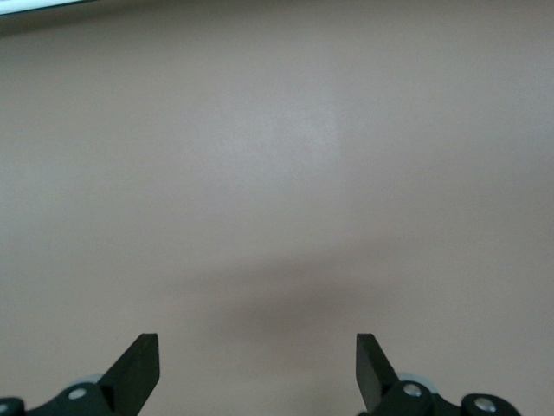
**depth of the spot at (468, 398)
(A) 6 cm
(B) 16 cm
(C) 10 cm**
(C) 10 cm

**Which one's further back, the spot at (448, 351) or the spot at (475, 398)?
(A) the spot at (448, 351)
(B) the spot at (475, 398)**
(A) the spot at (448, 351)

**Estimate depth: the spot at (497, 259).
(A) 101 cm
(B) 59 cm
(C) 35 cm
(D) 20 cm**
(B) 59 cm

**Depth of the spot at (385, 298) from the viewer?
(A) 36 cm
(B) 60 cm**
(B) 60 cm

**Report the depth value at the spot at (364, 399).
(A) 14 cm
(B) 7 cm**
(A) 14 cm

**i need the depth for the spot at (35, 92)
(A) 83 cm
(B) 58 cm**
(B) 58 cm

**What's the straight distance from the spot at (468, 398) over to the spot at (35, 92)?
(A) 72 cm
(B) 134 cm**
(A) 72 cm

